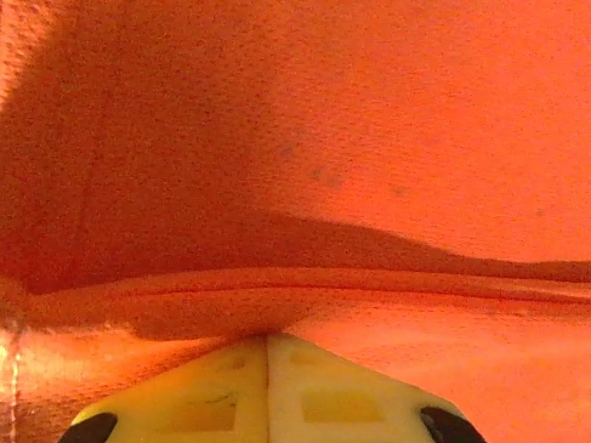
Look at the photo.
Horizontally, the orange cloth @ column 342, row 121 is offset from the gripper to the right.
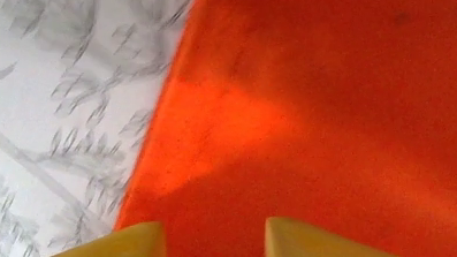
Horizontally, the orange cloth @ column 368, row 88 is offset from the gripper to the right.
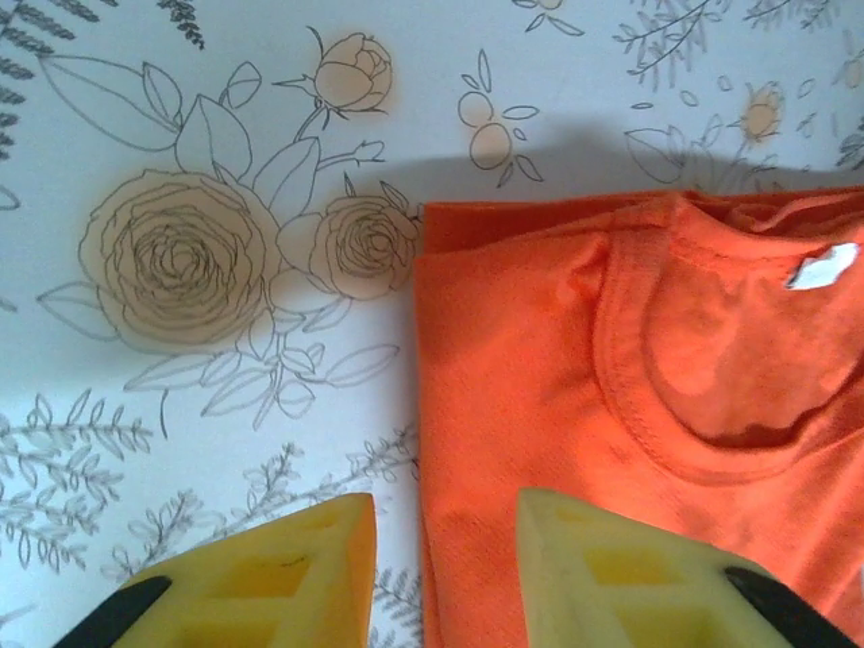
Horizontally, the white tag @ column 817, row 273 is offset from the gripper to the right.
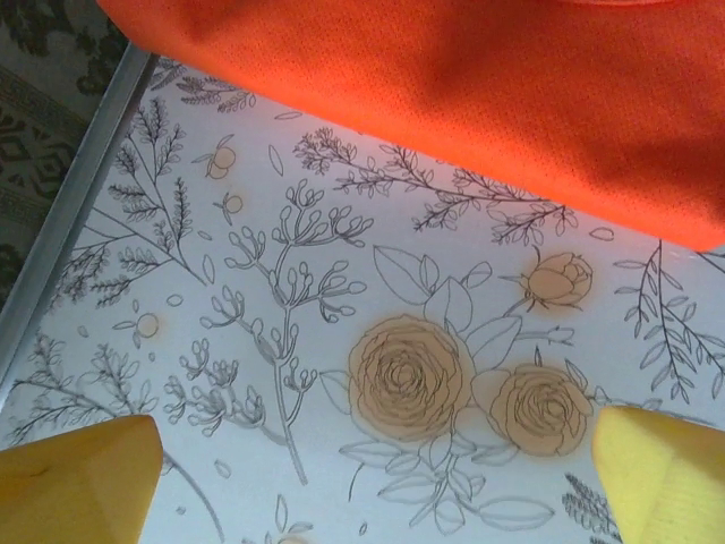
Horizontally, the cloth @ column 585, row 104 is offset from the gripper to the right.
